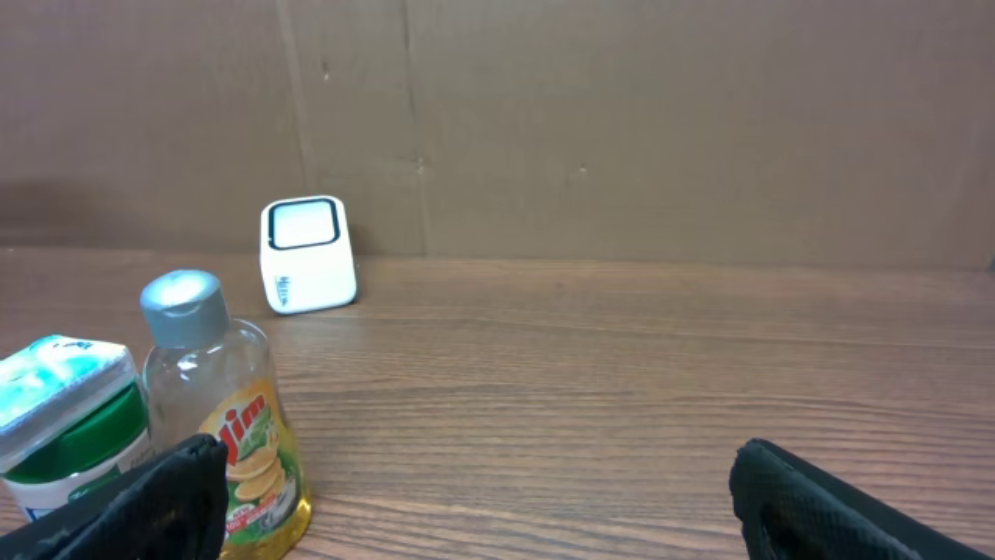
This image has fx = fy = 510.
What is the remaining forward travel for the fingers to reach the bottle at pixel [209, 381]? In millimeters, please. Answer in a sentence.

The forward offset of the bottle at pixel [209, 381] from the gripper's fingertips along the approach axis is 114 mm.

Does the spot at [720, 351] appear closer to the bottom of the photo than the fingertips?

No.

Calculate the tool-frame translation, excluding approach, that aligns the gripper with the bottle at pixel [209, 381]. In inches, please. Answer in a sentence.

The in-plane displacement from the gripper axis to the bottle at pixel [209, 381] amounts to 5.1 in left and 2.6 in down.

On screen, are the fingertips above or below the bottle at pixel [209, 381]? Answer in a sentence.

The fingertips appear below the bottle at pixel [209, 381] in the picture.

